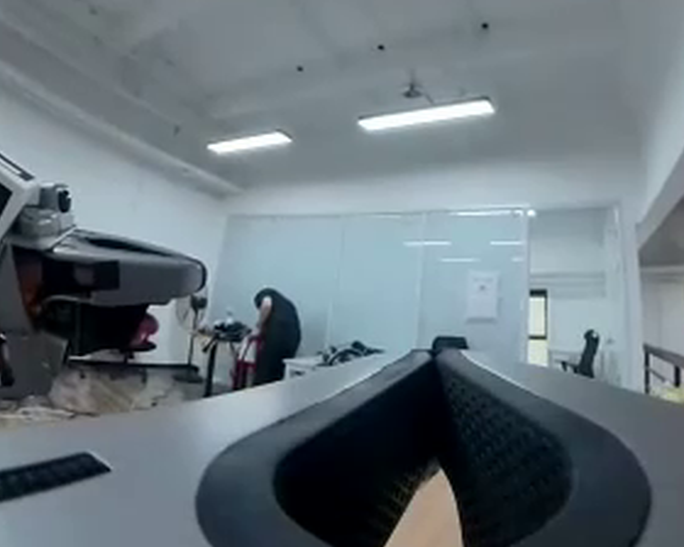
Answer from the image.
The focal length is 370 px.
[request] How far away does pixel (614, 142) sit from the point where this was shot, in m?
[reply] around 2.832 m
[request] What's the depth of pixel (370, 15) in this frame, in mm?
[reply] around 2718 mm
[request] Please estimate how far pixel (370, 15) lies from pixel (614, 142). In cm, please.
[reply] around 273.2 cm
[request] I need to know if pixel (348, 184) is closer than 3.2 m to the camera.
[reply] no
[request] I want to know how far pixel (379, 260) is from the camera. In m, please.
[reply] around 4.177 m
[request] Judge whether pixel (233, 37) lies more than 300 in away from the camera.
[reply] no
